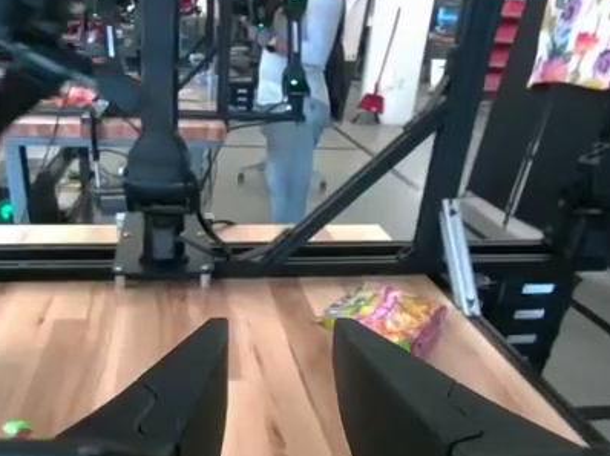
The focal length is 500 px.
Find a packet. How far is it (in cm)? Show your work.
Position in the image: (403, 315)
Endpoints: (337, 300), (438, 332)
Apparent span = sqrt((438 - 337)^2 + (332 - 300)^2) = 106 px
Physical span: about 11.1 cm
Distance = focal length * physical span / apparent span = 500 * 11.1 / 106 = 52.4 cm
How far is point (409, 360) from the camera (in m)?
0.08
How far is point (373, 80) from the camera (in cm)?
546.2
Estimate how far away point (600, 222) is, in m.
0.69
